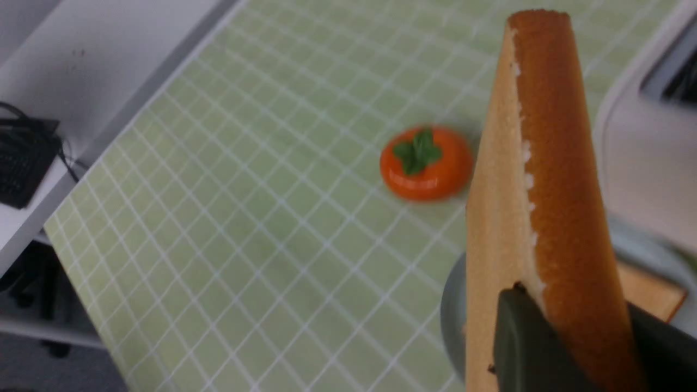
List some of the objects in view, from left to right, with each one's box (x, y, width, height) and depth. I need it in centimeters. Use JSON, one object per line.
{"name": "black keyboard", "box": [0, 120, 60, 89], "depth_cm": 90.1}
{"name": "gray plate", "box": [441, 254, 25, 126], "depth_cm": 44.5}

